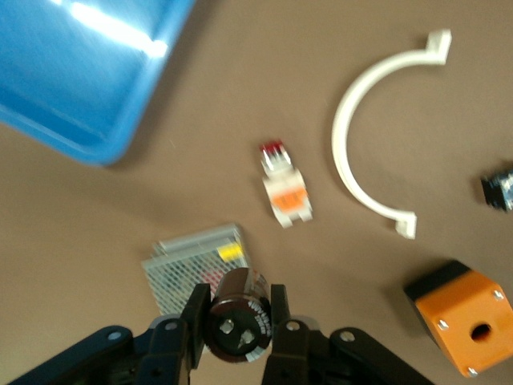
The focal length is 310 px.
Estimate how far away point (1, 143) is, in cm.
31.7
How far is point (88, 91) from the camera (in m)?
0.306
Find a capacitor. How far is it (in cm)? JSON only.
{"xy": [237, 326], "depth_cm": 13.4}
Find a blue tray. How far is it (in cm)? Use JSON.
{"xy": [82, 62], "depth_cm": 30.0}
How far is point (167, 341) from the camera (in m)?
0.108
